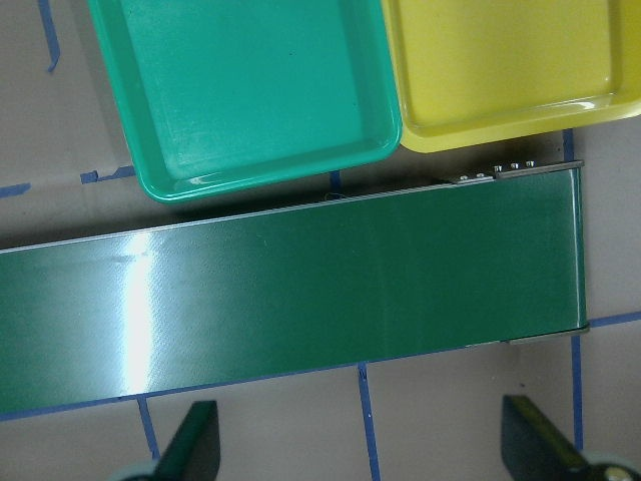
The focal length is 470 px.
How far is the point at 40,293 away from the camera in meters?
0.41

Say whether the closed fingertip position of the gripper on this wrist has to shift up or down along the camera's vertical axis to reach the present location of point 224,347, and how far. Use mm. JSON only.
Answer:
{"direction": "down", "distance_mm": 40}

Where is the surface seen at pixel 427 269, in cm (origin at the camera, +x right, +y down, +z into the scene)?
(9.3, 2.5, 41.5)

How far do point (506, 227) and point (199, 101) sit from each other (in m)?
0.30

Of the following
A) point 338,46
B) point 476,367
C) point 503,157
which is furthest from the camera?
point 476,367

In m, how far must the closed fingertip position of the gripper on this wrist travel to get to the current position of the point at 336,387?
0.36

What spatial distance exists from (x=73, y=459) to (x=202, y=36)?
47.6cm

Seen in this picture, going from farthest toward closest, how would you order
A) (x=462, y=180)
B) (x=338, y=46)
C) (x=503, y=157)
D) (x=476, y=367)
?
1. (x=476, y=367)
2. (x=503, y=157)
3. (x=338, y=46)
4. (x=462, y=180)

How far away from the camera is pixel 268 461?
52.8 centimetres

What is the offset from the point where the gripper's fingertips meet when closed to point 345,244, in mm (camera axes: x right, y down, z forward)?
(8, -55, 249)

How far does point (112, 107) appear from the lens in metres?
0.45

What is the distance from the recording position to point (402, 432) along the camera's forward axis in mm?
524

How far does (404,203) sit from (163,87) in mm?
251

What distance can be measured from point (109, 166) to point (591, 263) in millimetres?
503

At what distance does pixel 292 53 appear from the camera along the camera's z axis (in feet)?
1.43

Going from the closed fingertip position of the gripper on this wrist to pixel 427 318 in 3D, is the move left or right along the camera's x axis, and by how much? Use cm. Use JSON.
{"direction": "right", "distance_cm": 8.3}

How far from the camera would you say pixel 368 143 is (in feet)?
1.45

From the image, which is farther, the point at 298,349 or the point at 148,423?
the point at 148,423

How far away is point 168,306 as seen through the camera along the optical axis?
0.42m

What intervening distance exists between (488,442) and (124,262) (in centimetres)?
43.6

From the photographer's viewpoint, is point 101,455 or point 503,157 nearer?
point 503,157

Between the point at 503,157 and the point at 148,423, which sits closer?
the point at 503,157

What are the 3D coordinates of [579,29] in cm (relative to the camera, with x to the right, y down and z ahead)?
(24.3, -20.0, 43.9)

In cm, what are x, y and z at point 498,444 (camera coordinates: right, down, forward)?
(20.0, 23.3, 53.1)

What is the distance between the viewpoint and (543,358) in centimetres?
51.1

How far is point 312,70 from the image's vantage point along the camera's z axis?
1.442ft

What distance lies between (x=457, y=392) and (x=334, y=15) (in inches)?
16.13
